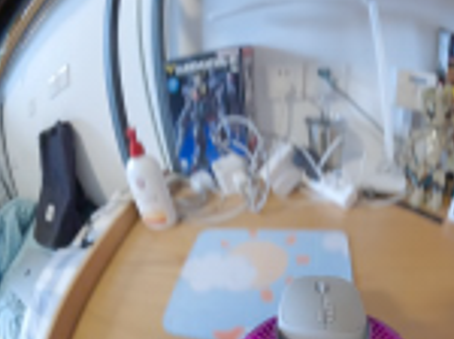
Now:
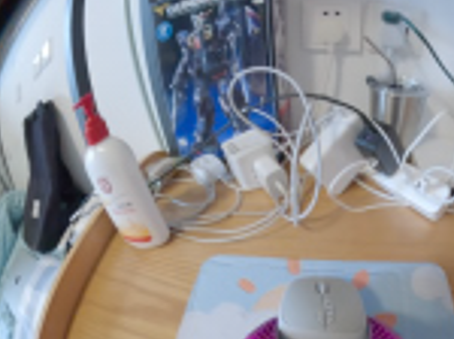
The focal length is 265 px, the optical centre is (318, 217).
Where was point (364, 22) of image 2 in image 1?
[305, 77]
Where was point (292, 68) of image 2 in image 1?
[258, 112]
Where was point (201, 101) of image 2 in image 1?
[197, 135]
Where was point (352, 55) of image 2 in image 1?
[297, 101]
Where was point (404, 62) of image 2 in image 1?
[334, 103]
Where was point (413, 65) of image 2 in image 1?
[340, 104]
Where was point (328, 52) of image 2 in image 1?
[281, 100]
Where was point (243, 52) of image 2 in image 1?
[225, 104]
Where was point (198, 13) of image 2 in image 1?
[196, 75]
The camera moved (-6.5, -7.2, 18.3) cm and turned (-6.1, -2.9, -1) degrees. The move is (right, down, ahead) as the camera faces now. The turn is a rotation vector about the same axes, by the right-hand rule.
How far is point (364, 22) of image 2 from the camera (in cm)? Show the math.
Same point in image 1: (305, 77)
Lens distortion: too large to triangulate
Depth: about 31.0 cm
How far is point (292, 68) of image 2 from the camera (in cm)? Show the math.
Same point in image 1: (258, 112)
Lens distortion: too large to triangulate
Depth: about 36.9 cm
